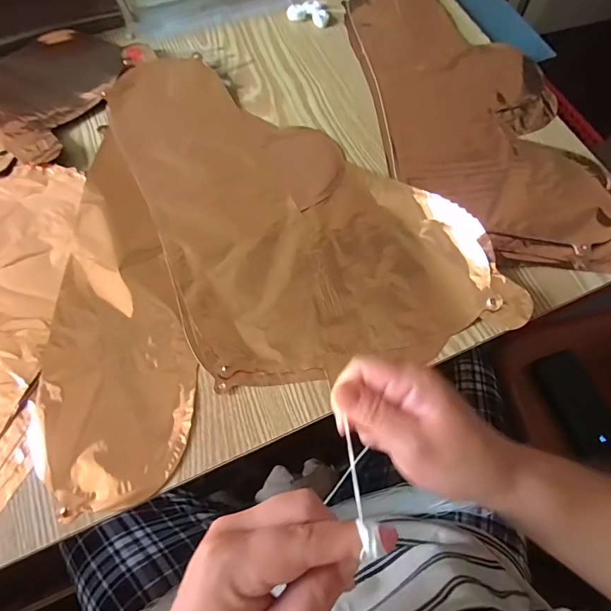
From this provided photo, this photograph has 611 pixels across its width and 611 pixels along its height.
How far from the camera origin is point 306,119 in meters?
0.447

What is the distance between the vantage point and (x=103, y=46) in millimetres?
470

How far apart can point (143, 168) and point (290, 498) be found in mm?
343

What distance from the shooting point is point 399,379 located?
24.2 centimetres

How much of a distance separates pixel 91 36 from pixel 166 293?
0.345 metres

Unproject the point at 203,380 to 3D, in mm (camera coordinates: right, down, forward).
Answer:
(-81, 60, 331)

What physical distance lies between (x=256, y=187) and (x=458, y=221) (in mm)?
192

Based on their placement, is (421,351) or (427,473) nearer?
(427,473)

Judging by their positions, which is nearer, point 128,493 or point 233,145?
point 128,493

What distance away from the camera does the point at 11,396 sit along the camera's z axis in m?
0.321

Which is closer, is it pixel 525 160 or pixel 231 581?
pixel 231 581

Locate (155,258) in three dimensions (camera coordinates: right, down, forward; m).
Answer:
(-0.134, -0.042, 0.373)

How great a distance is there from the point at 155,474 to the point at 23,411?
0.379ft

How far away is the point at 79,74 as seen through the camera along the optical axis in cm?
45.2

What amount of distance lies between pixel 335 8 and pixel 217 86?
20.2cm

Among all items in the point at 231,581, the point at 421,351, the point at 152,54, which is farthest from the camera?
the point at 152,54

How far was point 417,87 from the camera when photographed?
1.543 ft

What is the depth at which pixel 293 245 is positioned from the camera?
0.382 meters

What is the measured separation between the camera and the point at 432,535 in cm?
39.1

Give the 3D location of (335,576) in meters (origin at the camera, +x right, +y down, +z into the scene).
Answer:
(0.014, 0.125, 0.193)

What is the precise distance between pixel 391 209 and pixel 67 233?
0.300 meters

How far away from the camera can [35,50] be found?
469mm

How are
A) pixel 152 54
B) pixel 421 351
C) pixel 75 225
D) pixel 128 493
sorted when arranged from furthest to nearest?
pixel 152 54 → pixel 75 225 → pixel 421 351 → pixel 128 493
